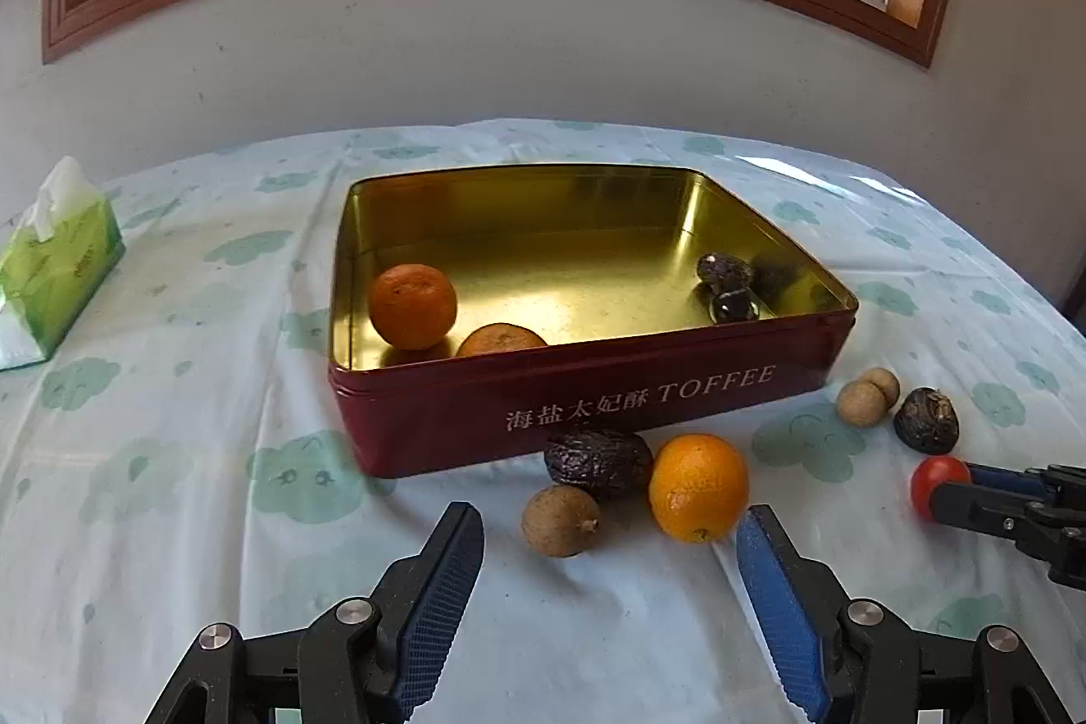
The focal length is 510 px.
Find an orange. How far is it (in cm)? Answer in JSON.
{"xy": [698, 487], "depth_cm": 15.7}
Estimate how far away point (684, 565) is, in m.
0.166
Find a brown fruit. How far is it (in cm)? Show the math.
Pixel: (561, 522)
Edges: (522, 514), (599, 529)
Apparent size = sqrt((599 - 522)^2 + (529 - 514)^2) = 78 px
Physical size ≈ 2.5 cm
Depth = focal length * physical size / apparent size = 510 * 2.5 / 78 = 16.3 cm
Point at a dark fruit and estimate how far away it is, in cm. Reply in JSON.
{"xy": [598, 461], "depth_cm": 16.1}
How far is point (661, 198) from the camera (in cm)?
33.9
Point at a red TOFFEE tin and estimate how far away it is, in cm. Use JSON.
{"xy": [606, 399], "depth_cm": 18.8}
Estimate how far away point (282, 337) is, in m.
0.216
